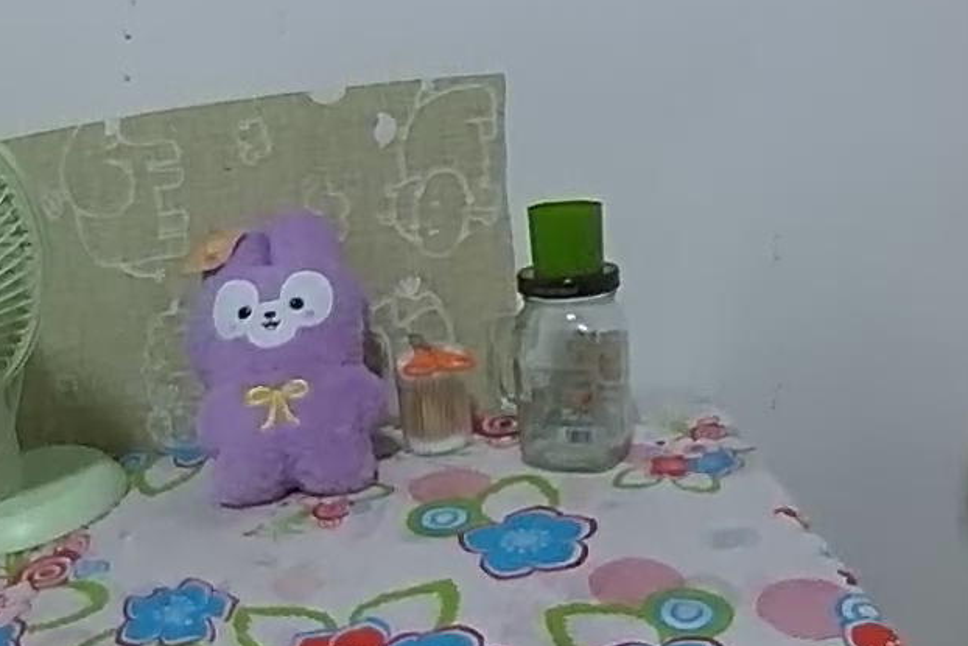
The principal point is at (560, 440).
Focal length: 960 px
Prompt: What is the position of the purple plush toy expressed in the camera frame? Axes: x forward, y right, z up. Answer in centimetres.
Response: (65.5, -18.6, 4.6)

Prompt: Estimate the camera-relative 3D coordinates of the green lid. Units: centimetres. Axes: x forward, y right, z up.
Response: (63.7, 0.7, 15.3)

